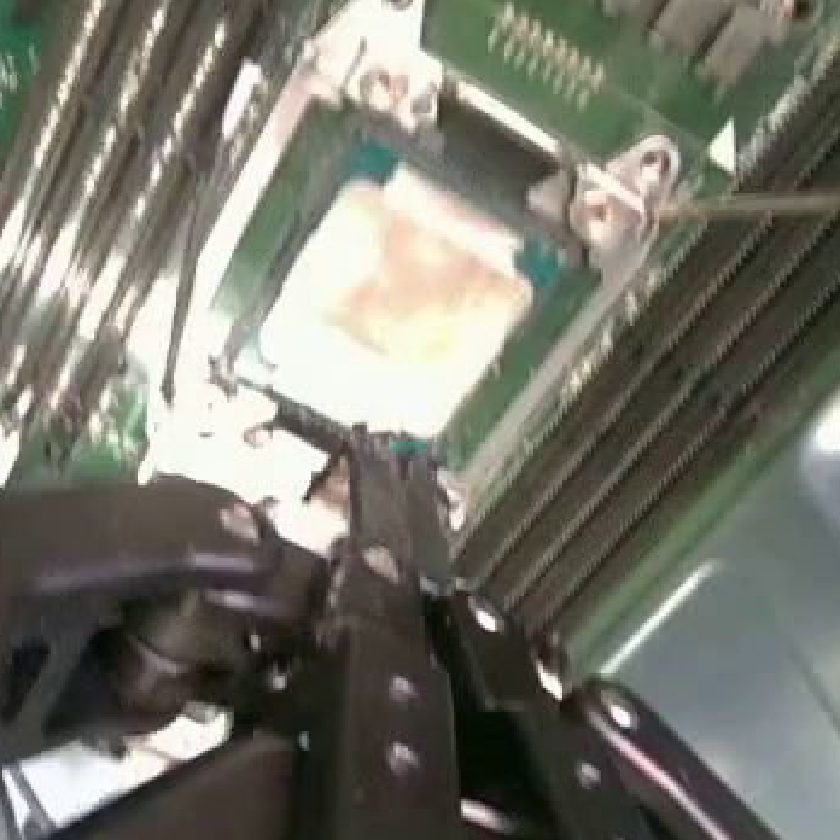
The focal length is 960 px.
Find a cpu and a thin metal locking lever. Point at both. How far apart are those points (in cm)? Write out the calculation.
Cpu: pixel (399, 288), depth ≈ 18.2 cm
Thin metal locking lever: pixel (829, 196), depth ≈ 17.7 cm
Offset across the image ≈ 8.2 cm
Depth offset = 18.2 − 17.7 = 0.5 cm
Distance = √(offset across the image² + depth offset²) = √(8.2² + 0.5²) = 8.2 cm
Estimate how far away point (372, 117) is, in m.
0.170
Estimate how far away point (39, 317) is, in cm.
19.2
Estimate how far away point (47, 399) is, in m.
0.200
